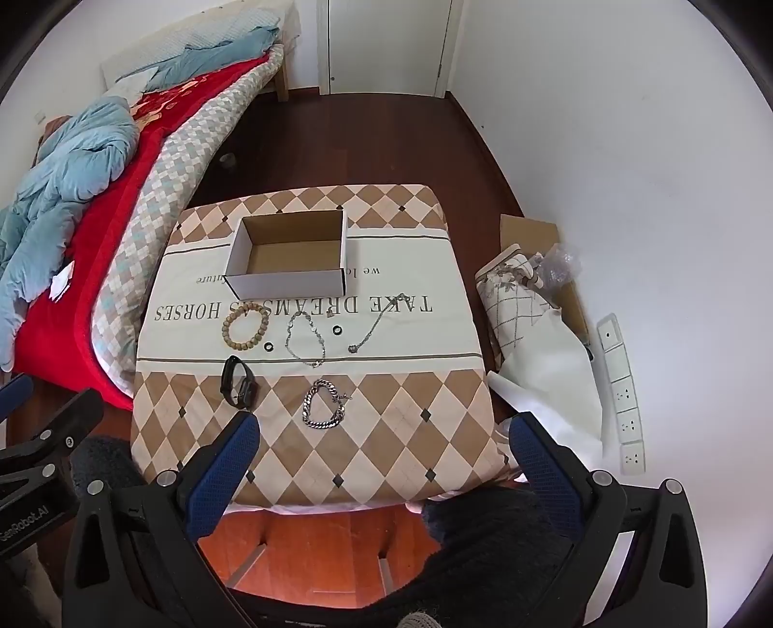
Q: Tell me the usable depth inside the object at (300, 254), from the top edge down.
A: approximately 6.6 cm
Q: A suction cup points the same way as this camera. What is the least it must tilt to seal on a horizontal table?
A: approximately 27°
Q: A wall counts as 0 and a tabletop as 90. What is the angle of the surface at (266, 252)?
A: approximately 87°
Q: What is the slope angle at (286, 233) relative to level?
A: approximately 86°
